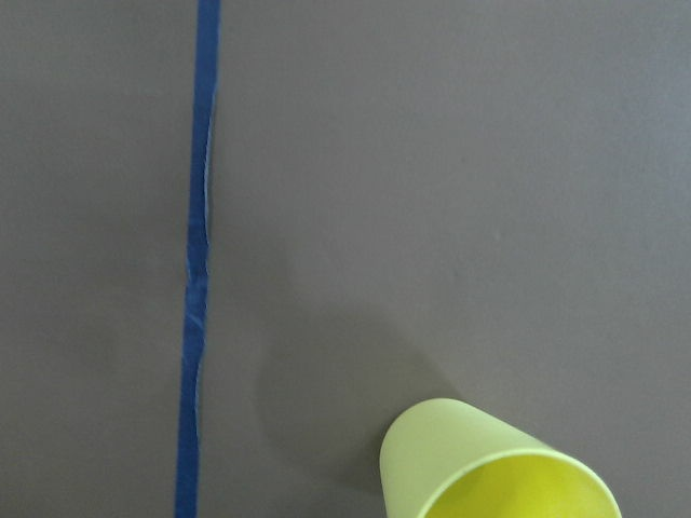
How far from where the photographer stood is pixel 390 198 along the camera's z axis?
0.233 m

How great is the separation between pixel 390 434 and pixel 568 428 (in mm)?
94

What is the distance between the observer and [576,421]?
9.92 inches

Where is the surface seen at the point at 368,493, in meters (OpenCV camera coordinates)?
(0.011, 0.110, 0.239)

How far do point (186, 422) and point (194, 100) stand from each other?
0.143 m

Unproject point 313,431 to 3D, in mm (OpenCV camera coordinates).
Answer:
(-15, 79, 234)

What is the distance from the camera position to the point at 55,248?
0.705 ft

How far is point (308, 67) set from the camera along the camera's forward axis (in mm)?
225

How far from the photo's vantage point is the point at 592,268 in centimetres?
24.9

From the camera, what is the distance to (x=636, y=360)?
0.835 ft

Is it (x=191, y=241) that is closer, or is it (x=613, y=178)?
(x=191, y=241)

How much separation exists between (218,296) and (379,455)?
0.107 meters

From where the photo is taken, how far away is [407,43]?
231 mm

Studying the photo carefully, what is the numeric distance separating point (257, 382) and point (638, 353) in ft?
0.626

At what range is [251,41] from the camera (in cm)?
22.1

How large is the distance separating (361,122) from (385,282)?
2.93 inches

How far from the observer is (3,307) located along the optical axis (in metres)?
0.213

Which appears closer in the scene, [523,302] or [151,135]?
[151,135]

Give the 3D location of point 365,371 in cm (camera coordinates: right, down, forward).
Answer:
(0.9, 5.2, 23.6)

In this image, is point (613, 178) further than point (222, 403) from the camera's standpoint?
Yes

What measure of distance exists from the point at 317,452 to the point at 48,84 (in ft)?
0.658
